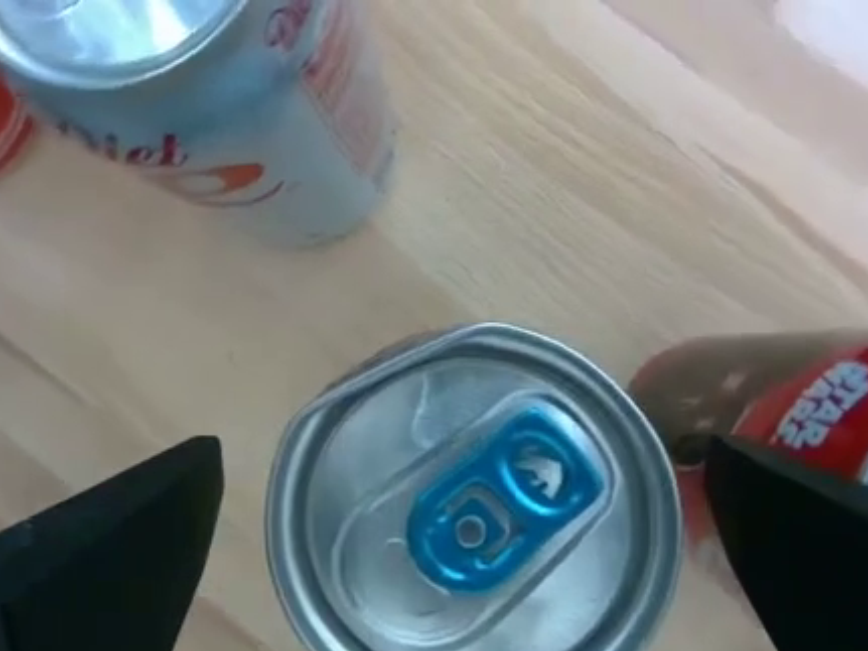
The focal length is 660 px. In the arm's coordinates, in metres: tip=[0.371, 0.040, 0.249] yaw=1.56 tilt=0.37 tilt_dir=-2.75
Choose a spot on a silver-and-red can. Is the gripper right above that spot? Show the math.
Silver-and-red can: pixel (196, 101)
Going straight down, the gripper lands at: (484, 471)
Gap right in the picture ≈ -0.045 m
Gap up in the picture ≈ 0.059 m
Picture right, in the arm's axes = (cos(yaw), sin(yaw)) = (cos(1.56), sin(1.56)) = (0.011, 1.000)
Picture up, in the arm's axes = (-sin(yaw), cos(yaw)) = (-1.000, 0.011)
Move = gap right × picture right + gap up × picture up = -0.045 × (0.011, 1.000) + 0.059 × (-1.000, 0.011) = (-0.059, -0.044) m
Target = tip + move = (0.371, 0.040) + (-0.059, -0.044) = (0.312, -0.004) m
Length of the move = √((-0.059)² + (-0.044)²) = 0.074 m
Lined up (within 0.02 m)? 0.074 ≥ 0.02, so no
